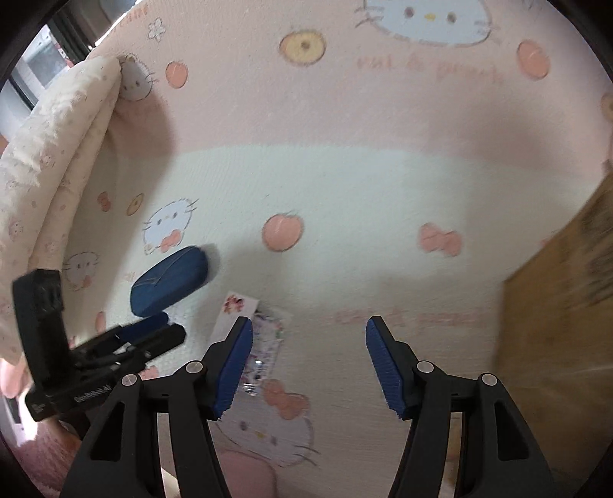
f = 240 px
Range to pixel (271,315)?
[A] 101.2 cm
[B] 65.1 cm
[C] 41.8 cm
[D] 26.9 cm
[D] 26.9 cm

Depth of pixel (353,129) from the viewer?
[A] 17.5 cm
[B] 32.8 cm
[B] 32.8 cm

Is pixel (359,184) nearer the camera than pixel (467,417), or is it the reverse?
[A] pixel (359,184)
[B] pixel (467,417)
[B] pixel (467,417)

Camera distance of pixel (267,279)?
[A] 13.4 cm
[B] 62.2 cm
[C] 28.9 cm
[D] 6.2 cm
[C] 28.9 cm

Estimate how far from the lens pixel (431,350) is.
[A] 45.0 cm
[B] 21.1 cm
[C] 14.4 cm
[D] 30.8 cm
[B] 21.1 cm

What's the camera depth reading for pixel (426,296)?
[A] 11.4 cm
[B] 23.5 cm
[B] 23.5 cm

